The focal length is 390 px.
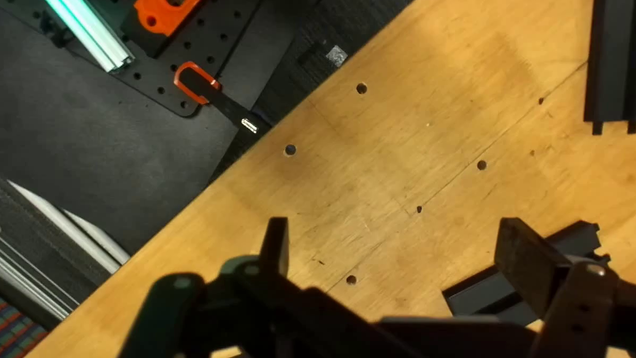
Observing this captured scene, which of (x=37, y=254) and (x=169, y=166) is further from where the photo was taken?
(x=37, y=254)

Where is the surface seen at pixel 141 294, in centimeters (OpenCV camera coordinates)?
(-15.7, 10.2, 34.8)

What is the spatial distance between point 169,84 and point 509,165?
33.8cm

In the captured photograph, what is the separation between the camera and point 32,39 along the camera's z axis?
1.253ft

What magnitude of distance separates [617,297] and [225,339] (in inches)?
4.26

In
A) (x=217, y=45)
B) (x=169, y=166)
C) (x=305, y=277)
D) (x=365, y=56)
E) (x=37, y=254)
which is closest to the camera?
(x=365, y=56)

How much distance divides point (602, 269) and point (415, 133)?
0.243 m

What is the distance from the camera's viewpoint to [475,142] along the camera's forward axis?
35.5 cm

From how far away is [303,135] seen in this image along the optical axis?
1.113 ft

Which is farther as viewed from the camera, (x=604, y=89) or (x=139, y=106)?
(x=139, y=106)

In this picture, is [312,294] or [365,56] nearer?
[312,294]

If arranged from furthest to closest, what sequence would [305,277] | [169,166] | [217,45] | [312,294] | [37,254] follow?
[37,254] → [169,166] → [217,45] → [305,277] → [312,294]

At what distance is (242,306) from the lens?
11.2cm

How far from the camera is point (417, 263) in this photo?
36.8 centimetres

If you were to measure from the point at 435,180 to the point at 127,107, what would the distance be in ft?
1.033

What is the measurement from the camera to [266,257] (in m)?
0.123

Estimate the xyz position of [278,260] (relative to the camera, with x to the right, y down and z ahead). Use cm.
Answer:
(-1.3, 2.6, 12.5)

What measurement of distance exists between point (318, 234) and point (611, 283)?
0.852 feet

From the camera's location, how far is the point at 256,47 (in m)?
0.401

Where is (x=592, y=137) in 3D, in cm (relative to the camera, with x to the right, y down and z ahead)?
(25.8, -3.9, 36.5)

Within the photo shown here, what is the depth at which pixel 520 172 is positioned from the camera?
36.4 cm

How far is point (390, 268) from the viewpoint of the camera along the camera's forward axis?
0.366 metres

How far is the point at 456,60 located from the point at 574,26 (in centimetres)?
11.1
